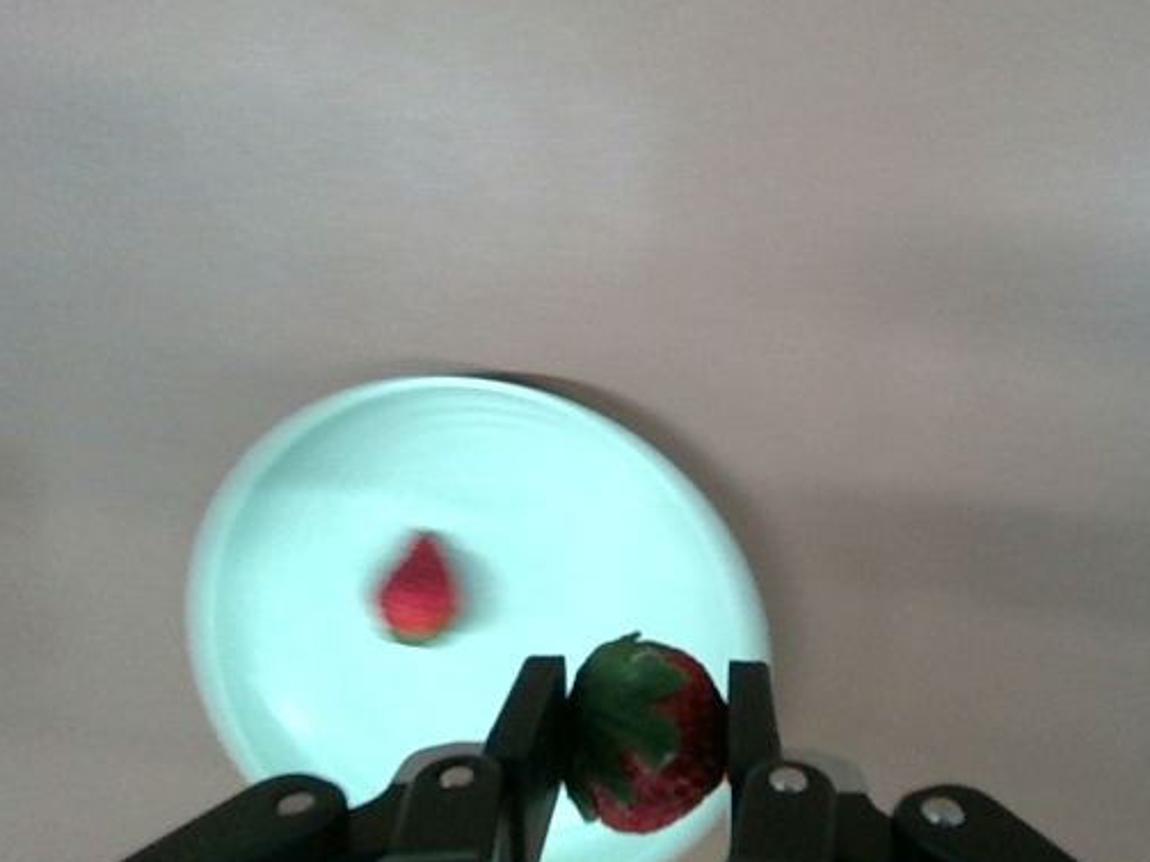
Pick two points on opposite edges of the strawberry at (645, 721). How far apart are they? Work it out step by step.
Real span ≈ 3.1 cm
Edge pixels: (645, 641), (645, 833)
Span in the image = 833 - 641 = 192 px
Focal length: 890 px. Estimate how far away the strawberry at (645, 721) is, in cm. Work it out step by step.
Distance = focal length × real span / span in the image = 890 × 3.1 / 192 = 14.4 cm
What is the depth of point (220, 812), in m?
0.108
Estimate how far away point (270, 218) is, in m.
0.303
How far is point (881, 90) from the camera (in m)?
0.277
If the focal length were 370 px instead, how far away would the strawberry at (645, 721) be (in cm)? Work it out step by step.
Distance = focal length × real span / span in the image = 370 × 3.1 / 192 = 6.0 cm
